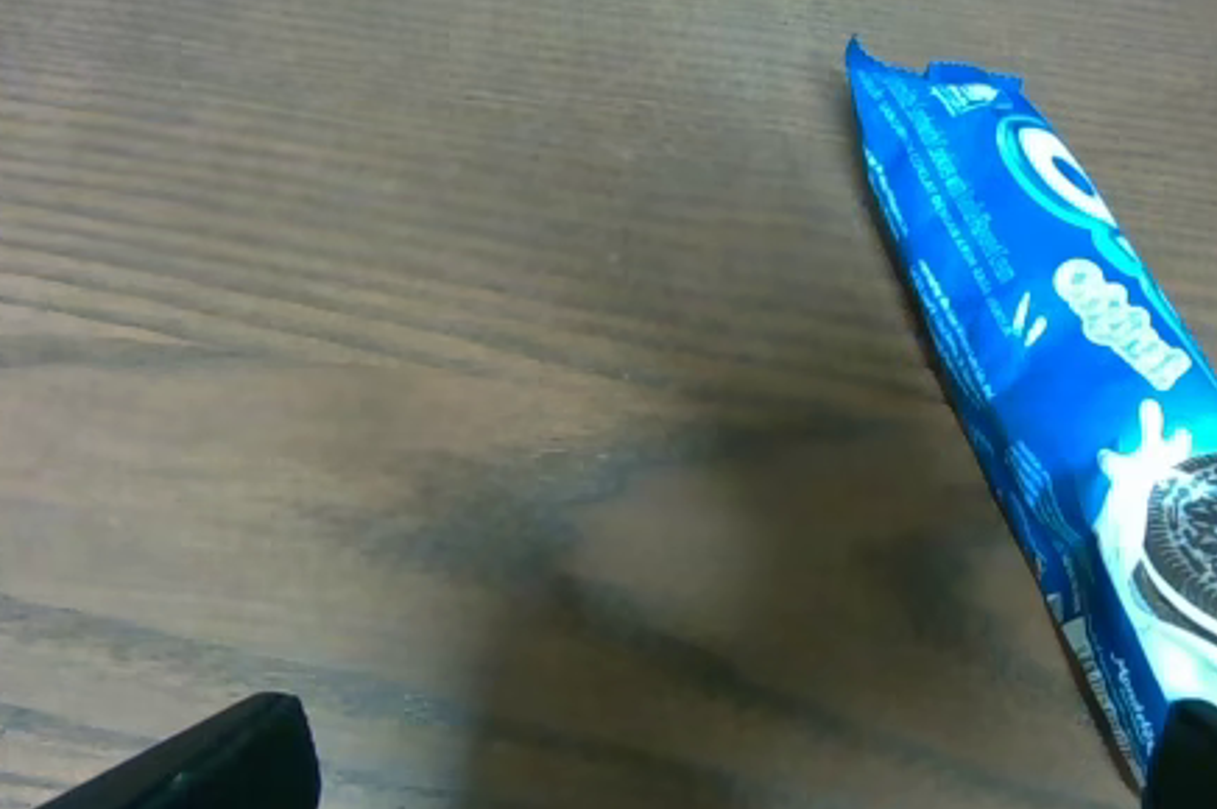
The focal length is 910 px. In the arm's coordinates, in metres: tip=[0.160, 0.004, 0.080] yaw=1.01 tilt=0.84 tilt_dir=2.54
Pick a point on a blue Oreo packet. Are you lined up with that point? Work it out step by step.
Blue Oreo packet: pixel (1109, 425)
Going straight down, the gripper lands at: (697, 767)
Gap right in the image ≈ 0.075 m
Gap up in the image ≈ 0.060 m
Image right, in the arm's axes = (cos(yaw), sin(yaw)) = (cos(1.01), sin(1.01)) = (0.532, 0.847)
Image up, in the arm's axes = (-sin(yaw), cos(yaw)) = (-0.847, 0.532)
Move = gap right * image right + gap up * image up = 0.075 * (0.532, 0.847) + 0.060 * (-0.847, 0.532) = (-0.011, 0.095) m
Goal = tip + move = (0.160, 0.004) + (-0.011, 0.095) = (0.149, 0.099) m
Length of the move = sqrt((-0.011)^2 + 0.095^2) = 0.096 m
Lined up (within 0.02 m)? 0.096 >= 0.02, so no
